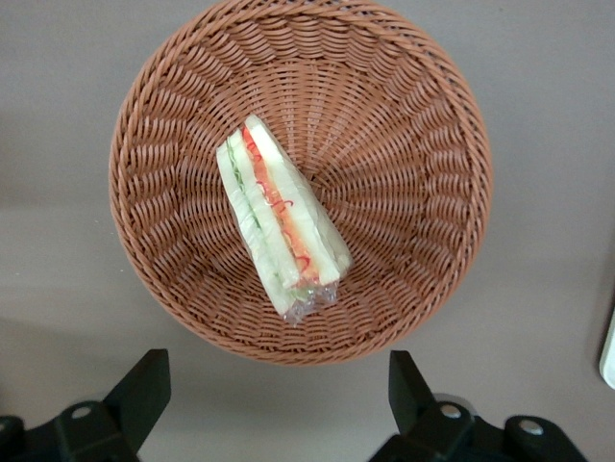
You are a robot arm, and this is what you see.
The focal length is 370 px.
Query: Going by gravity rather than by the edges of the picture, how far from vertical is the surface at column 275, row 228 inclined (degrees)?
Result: 45
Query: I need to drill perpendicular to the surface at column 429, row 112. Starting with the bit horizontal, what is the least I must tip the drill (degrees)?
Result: 27
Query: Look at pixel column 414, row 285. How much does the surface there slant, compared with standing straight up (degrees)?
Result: 29
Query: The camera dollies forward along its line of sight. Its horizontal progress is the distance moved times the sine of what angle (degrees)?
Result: 18
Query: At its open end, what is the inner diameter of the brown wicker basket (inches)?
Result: 11
